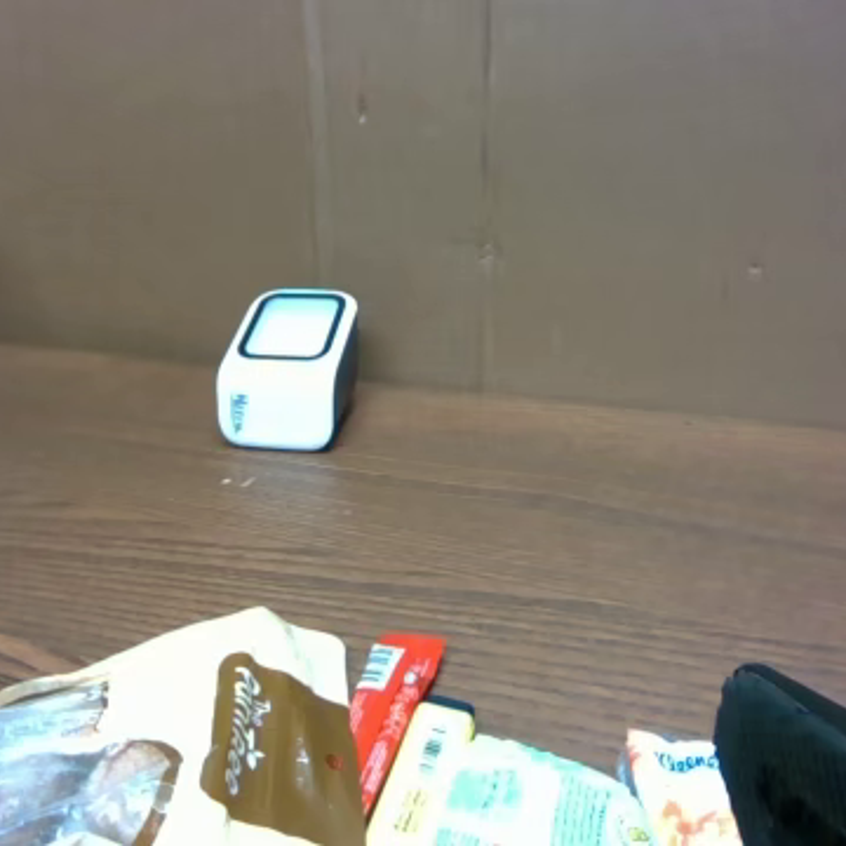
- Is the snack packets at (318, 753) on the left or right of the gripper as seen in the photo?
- Left.
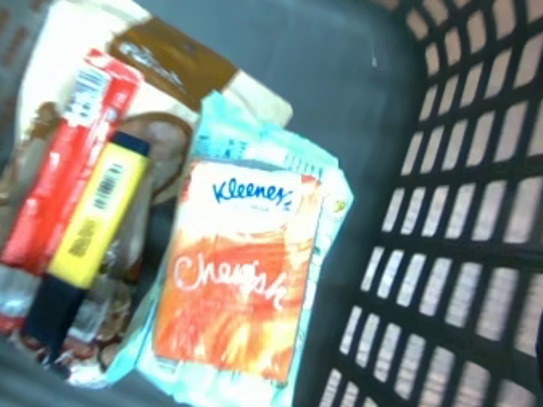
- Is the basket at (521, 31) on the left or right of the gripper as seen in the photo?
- Right.
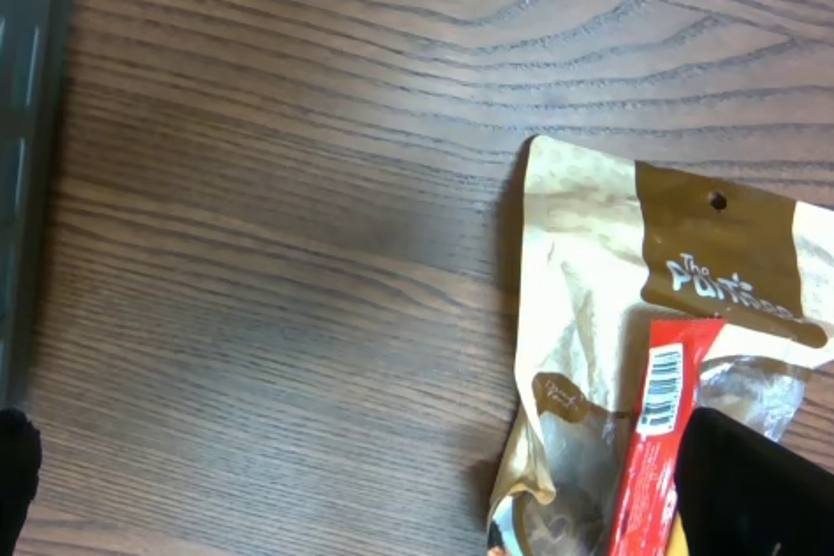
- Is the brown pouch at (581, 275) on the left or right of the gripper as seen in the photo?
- Right.
